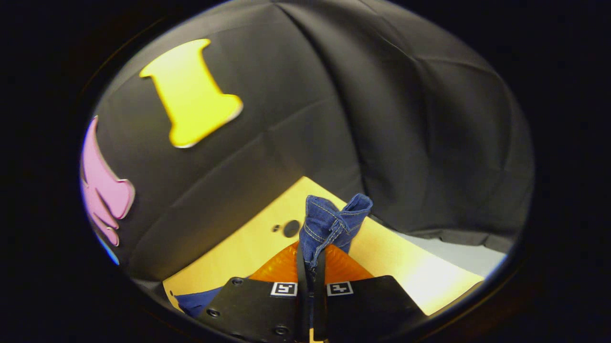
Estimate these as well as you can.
Please report the distance between the lens and the spot at pixel (392, 182). (in inches)
=> 21.2 in
The spot at pixel (345, 248) and the spot at pixel (390, 270): which one is nearer to the camera?
=> The spot at pixel (345, 248)
which one is more distant the spot at pixel (310, 144) or the spot at pixel (273, 71)
=> The spot at pixel (310, 144)
